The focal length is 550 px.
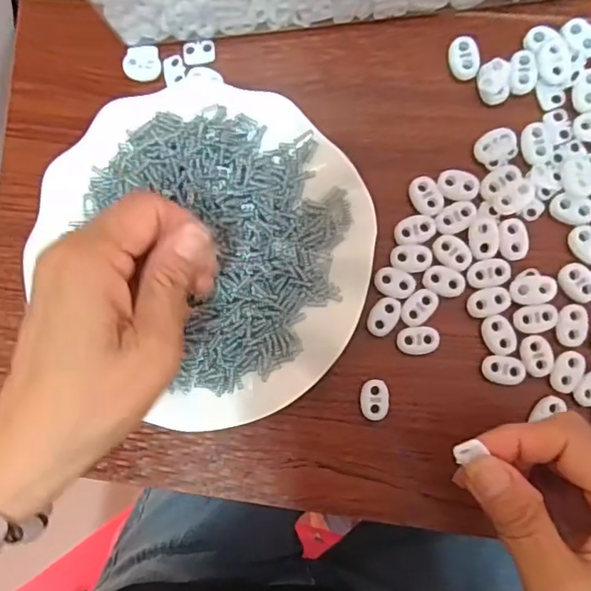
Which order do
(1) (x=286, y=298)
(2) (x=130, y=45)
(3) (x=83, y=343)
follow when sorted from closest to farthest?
(3) (x=83, y=343) → (1) (x=286, y=298) → (2) (x=130, y=45)

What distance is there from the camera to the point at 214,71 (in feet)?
1.109

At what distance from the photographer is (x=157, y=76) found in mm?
344

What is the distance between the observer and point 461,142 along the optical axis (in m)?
0.332

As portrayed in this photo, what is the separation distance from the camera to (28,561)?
68.1 centimetres

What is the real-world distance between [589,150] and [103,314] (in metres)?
0.276

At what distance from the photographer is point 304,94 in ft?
1.132

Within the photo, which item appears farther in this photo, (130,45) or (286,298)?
(130,45)

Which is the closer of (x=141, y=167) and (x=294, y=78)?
(x=141, y=167)

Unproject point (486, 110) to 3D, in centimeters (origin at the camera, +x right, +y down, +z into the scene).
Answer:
(10.4, -9.9, 33.5)

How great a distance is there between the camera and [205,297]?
12.03 inches

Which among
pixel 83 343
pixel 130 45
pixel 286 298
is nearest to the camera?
pixel 83 343

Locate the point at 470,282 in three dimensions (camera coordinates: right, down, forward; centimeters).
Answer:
(9.5, -0.5, 31.6)

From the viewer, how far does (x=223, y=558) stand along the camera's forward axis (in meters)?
0.382

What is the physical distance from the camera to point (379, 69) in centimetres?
34.9

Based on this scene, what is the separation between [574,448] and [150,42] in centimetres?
31.4

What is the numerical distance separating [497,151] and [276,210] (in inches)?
4.93

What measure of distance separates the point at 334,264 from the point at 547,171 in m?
0.126

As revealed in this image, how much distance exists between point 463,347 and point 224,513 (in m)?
0.212

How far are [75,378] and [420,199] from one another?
212 mm

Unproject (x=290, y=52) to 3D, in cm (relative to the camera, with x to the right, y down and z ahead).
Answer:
(-0.5, -14.0, 35.2)

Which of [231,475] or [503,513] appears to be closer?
[503,513]

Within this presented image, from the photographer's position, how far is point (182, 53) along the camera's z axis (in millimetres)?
346
